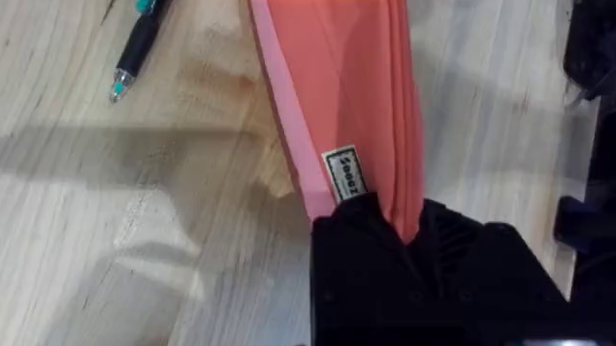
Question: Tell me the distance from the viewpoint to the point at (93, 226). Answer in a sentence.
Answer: I'd say 18.9 cm.

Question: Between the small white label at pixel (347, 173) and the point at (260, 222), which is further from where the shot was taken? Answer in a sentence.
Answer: The farther one is the point at (260, 222).

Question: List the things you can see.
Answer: folded pinkish-orange item, label, pen, wooden surface, black gripper, dark objects at right edge

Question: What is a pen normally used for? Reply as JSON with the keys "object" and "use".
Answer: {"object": "pen", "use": "writing or drawing"}

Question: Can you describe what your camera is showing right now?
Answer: A folded pinkish-orange item with a small label is at my black gripper, above a light wooden surface with a pen lying on it.

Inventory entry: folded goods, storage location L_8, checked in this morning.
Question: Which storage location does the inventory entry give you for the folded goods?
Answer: L_8

